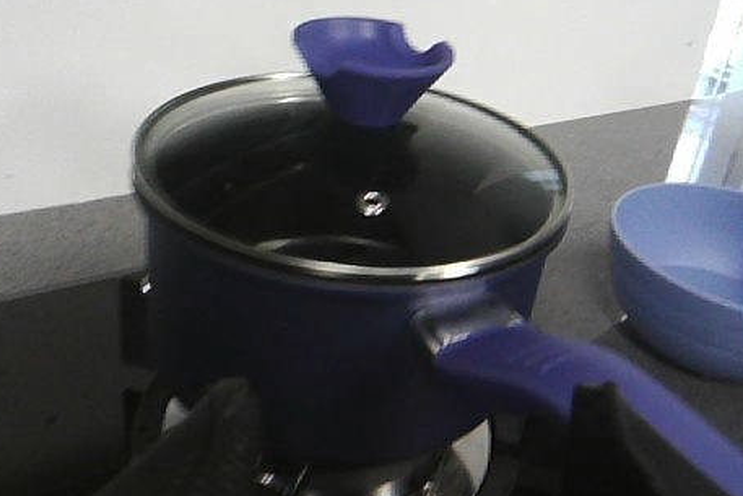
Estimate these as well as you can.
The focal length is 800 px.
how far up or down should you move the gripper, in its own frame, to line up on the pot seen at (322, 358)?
Down by 6.3 centimeters
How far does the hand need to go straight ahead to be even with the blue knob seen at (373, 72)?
17.6 centimeters
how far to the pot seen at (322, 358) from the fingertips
14.5 centimeters
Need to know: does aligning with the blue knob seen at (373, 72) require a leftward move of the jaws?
Yes
